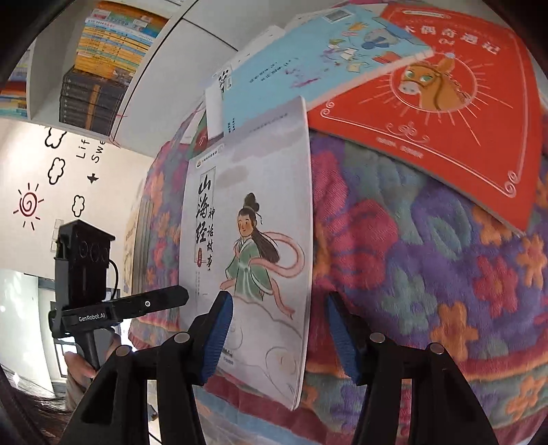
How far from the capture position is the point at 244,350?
0.151 meters

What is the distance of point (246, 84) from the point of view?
19.6cm

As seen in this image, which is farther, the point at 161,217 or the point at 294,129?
the point at 161,217

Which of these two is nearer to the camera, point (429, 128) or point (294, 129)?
point (429, 128)

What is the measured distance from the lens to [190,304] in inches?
8.31

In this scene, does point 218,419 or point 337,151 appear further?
point 218,419

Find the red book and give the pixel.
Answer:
(445, 103)

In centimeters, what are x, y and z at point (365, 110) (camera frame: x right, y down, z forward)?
(6.0, -8.9, 11.3)

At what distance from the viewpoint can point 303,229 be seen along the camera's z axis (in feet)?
0.437

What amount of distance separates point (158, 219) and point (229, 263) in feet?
0.850

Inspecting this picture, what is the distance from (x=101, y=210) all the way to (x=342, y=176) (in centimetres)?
183.0

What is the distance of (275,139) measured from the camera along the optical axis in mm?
157

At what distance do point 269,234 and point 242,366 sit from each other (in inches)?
4.31

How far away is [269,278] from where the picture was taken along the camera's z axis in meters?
0.145

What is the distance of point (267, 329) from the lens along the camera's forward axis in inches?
5.49

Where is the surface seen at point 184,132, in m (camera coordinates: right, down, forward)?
(-0.178, -0.212, 0.344)

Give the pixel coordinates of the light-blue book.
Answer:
(308,58)

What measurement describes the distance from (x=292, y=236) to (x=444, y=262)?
3.67 inches

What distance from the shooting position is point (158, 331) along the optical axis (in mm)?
278
